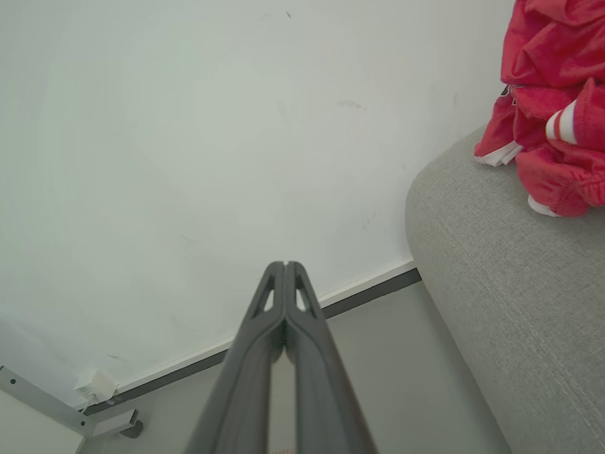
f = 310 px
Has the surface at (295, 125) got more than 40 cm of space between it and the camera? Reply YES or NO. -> YES
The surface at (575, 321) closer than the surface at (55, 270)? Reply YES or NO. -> YES
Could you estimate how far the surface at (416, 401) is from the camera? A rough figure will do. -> 51 cm
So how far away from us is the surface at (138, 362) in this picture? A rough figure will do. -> 86 cm
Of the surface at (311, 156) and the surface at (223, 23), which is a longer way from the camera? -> The surface at (311, 156)
